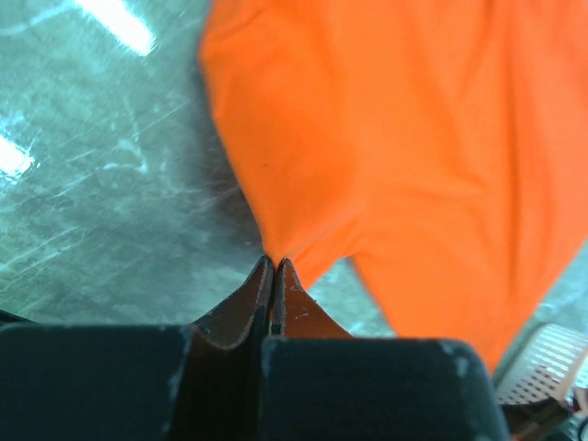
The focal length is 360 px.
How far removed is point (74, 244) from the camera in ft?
0.725

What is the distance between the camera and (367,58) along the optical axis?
269mm

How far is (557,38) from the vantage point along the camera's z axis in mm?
364

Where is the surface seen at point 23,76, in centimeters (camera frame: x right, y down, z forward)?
(-14.0, -7.6, 18.5)

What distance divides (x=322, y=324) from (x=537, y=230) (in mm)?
473

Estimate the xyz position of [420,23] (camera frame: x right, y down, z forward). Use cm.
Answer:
(10.1, -15.7, 28.1)

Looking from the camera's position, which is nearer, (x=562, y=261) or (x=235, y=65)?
(x=235, y=65)

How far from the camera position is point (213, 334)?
2.85 inches

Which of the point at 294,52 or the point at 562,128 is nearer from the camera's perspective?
the point at 294,52

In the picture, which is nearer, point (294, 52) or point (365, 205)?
point (294, 52)

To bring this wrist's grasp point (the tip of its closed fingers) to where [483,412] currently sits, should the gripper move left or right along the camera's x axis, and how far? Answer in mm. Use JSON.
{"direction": "right", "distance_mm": 22}

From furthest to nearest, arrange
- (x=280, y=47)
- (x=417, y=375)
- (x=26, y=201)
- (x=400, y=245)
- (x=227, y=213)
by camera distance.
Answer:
(x=400, y=245)
(x=227, y=213)
(x=280, y=47)
(x=26, y=201)
(x=417, y=375)

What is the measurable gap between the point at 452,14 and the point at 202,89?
22.1 centimetres

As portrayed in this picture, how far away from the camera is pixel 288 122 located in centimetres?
25.6

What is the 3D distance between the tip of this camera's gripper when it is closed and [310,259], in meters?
0.149

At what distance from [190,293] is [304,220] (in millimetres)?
101

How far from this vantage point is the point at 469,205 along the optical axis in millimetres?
372

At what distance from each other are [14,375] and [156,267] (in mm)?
231

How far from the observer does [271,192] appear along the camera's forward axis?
0.258 m

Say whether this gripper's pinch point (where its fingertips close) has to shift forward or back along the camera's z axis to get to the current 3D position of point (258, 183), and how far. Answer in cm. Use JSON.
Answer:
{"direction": "forward", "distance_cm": 10.3}

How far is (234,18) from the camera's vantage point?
221 mm

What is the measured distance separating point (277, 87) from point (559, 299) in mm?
613

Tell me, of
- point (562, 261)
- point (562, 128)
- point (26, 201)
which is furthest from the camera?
point (562, 261)

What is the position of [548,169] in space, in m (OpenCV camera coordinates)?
(0.303, -0.063, 0.421)

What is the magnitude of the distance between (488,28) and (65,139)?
35.2 cm

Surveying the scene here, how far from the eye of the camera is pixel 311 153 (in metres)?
0.271

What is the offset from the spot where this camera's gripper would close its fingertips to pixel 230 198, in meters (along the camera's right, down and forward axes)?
(-0.039, -0.035, 0.111)
